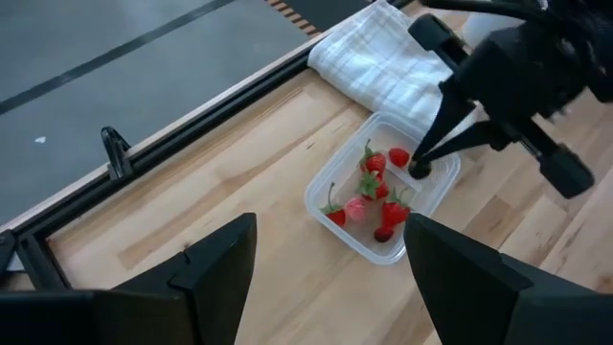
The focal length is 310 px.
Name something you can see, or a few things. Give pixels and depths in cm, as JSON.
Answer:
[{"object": "small dark berry", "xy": [420, 172], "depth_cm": 40.5}]

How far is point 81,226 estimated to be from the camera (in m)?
0.359

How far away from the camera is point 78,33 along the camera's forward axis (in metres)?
1.670

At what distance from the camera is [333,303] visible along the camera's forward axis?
0.336 metres

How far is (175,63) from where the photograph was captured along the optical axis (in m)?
1.593

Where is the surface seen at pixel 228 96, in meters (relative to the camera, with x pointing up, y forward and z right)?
(0.110, 0.433, -0.112)

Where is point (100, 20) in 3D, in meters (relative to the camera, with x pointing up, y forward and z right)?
(0.867, 1.720, -1.168)

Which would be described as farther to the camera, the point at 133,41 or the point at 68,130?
the point at 133,41

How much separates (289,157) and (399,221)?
0.162 m

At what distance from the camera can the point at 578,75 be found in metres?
0.202

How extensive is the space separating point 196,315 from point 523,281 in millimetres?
65

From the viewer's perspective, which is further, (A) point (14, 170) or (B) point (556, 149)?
(A) point (14, 170)

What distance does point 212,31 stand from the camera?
172.0 cm

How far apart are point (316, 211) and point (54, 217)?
0.297 m

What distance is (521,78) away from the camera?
0.194m

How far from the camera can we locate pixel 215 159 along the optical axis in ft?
1.338

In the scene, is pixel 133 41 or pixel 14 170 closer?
pixel 14 170

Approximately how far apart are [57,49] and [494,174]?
207.6cm
